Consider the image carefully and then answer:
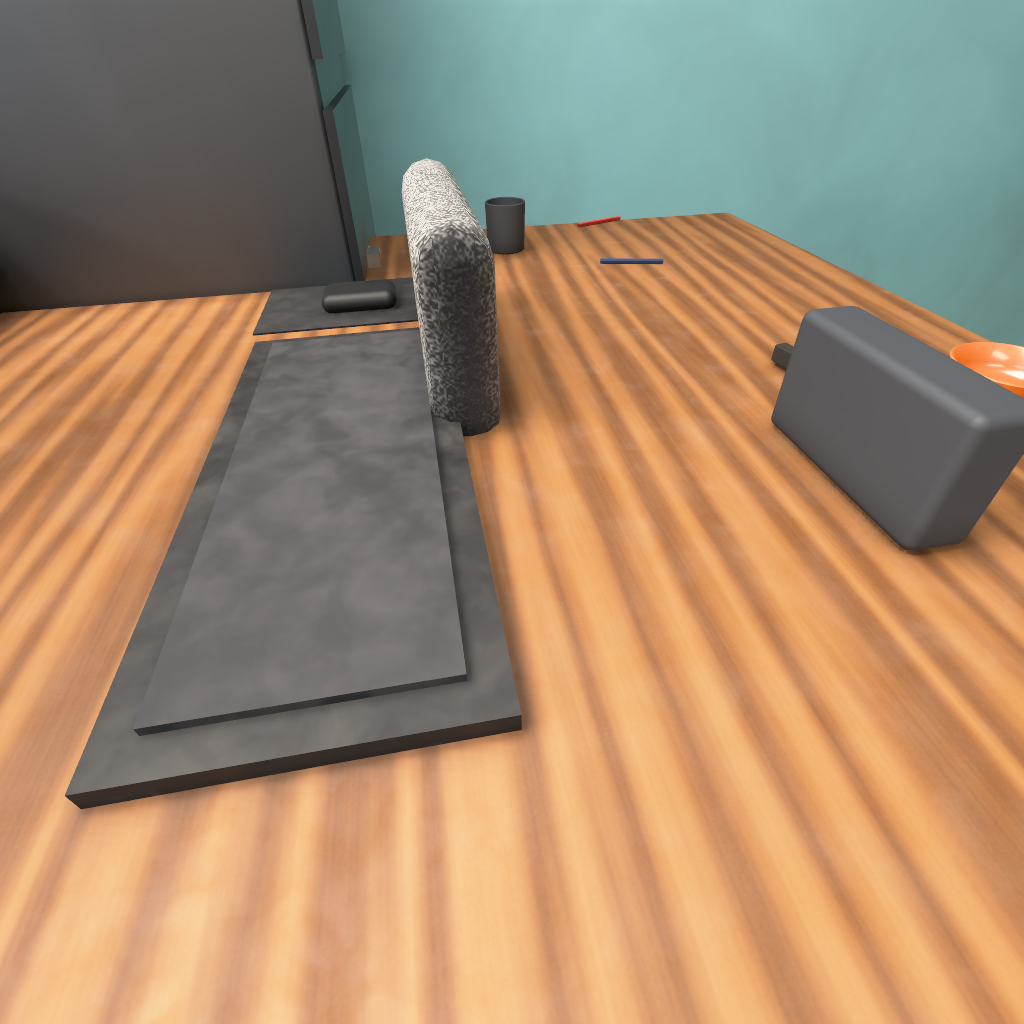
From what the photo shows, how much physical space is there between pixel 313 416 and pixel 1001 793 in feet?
2.078

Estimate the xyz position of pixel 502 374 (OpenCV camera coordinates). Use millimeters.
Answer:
(-12, -180, 735)

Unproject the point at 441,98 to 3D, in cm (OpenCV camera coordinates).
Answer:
(-18.5, -108.7, 147.1)

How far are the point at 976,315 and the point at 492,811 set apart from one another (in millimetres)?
2801

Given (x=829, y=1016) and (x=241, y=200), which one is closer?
(x=829, y=1016)

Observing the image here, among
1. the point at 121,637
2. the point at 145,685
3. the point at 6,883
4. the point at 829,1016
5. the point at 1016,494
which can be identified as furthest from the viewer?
the point at 1016,494

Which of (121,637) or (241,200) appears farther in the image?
(241,200)

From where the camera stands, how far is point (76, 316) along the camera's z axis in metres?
0.927

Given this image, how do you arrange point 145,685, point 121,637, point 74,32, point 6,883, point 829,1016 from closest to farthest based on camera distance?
point 829,1016 → point 6,883 → point 145,685 → point 121,637 → point 74,32

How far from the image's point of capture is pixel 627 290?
968 mm

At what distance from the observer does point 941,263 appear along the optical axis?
6.675 feet

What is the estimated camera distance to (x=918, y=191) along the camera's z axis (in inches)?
72.92

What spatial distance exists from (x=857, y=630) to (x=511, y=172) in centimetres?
162.1

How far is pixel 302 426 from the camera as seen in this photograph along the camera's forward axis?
1.951 ft

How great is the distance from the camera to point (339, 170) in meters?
0.883

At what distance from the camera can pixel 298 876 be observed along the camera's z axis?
0.296 meters

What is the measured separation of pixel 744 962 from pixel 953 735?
198 mm

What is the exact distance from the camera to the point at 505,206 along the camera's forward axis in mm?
1081

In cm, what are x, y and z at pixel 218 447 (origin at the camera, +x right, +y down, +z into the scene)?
(-30.5, -6.7, 58.2)

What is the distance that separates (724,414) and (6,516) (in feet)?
2.437

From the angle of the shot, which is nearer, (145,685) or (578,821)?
(578,821)

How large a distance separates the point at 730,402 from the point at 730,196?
1452 millimetres

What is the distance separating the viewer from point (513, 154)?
158.1cm
